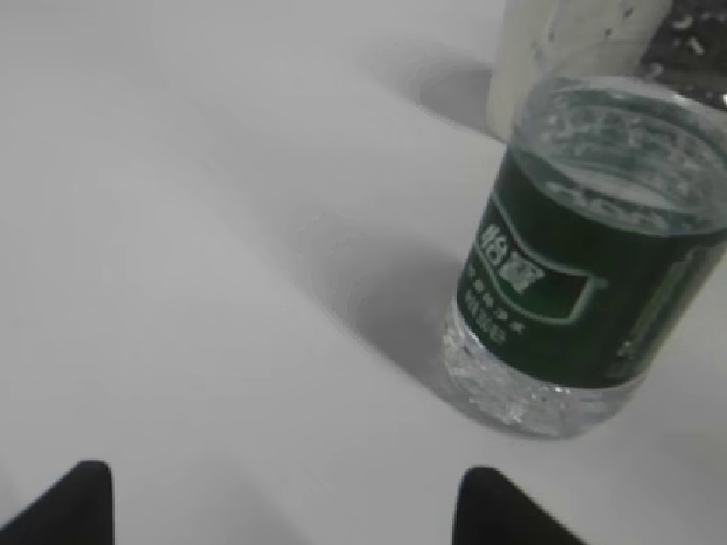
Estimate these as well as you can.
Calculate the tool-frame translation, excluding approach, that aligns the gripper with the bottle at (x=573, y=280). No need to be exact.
Right by 6 centimetres, then up by 3 centimetres.
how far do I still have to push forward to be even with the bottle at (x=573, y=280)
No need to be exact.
5 centimetres.
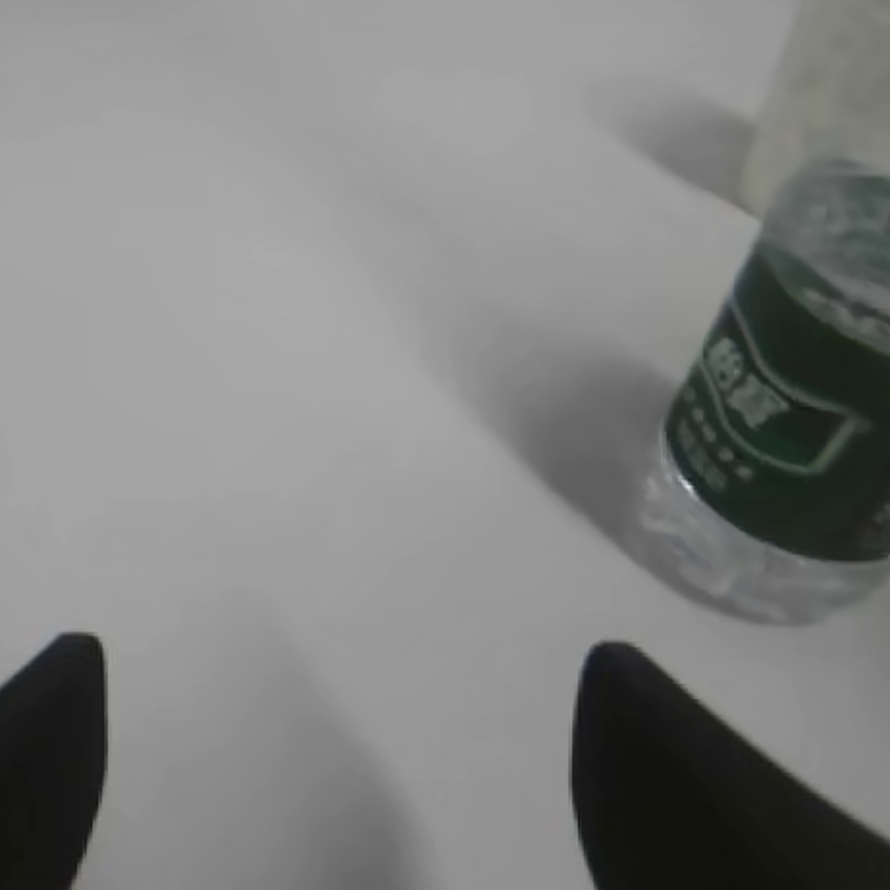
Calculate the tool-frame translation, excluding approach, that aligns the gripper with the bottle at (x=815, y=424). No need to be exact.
Right by 8 centimetres, then up by 2 centimetres.
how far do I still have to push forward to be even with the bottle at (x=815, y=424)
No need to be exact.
6 centimetres.
